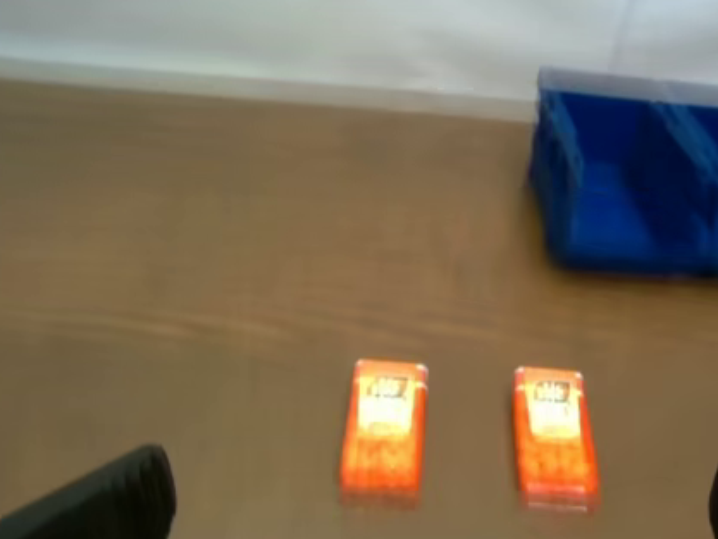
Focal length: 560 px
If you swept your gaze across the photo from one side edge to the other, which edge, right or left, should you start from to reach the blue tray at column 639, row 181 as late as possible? Left
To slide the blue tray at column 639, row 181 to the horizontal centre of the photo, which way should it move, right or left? Left
